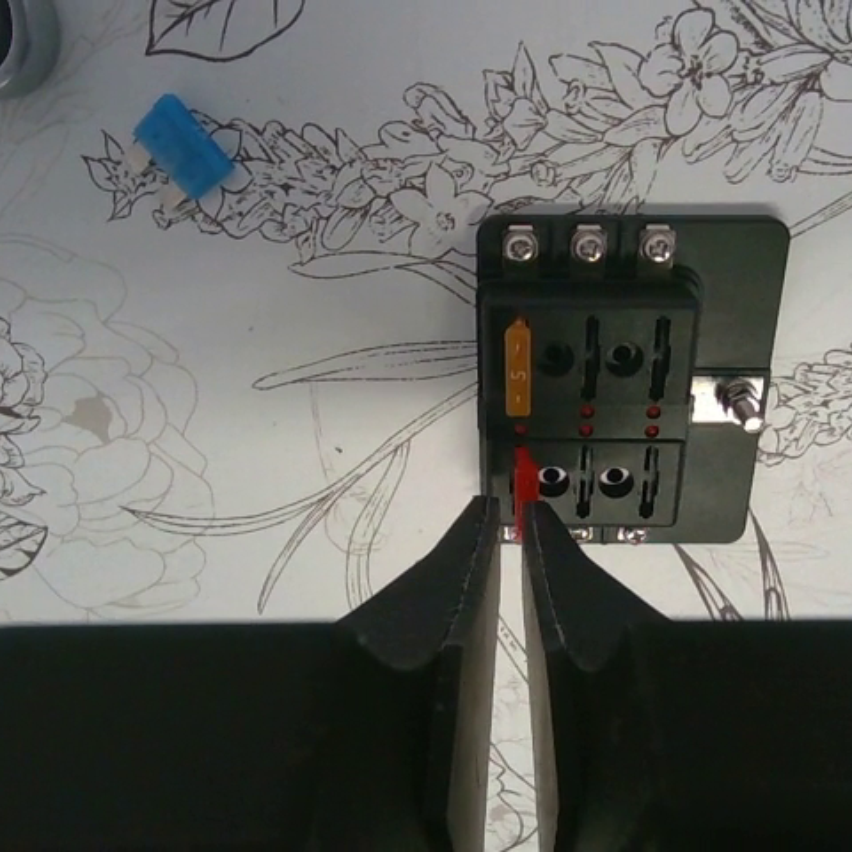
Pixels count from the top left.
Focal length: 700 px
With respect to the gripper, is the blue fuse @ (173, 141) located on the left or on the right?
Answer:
left
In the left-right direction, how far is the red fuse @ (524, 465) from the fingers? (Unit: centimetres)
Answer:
right by 0.8
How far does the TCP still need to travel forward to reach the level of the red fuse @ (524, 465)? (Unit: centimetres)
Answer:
1.2
